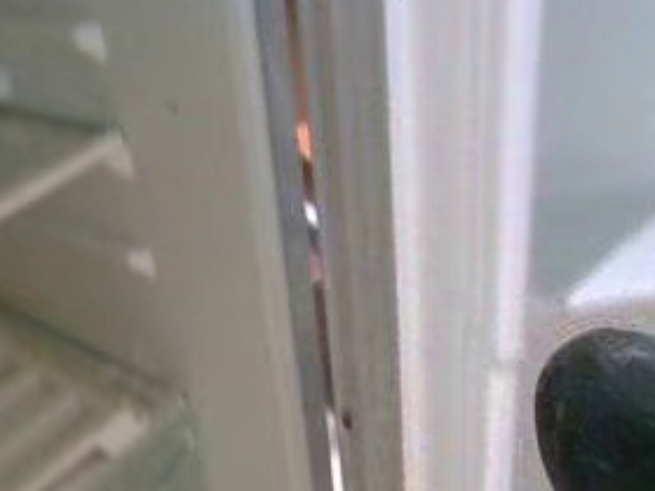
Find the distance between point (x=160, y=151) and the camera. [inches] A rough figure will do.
Roughly 19 inches from the viewpoint.

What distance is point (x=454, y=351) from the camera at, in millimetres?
It's roughly 423 millimetres from the lens.

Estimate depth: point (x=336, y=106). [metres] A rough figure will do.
Roughly 0.42 metres.

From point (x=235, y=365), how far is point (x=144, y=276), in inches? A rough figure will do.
Just about 3 inches.

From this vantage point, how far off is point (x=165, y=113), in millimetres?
Roughly 467 millimetres.

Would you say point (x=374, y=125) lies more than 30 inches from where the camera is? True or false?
False

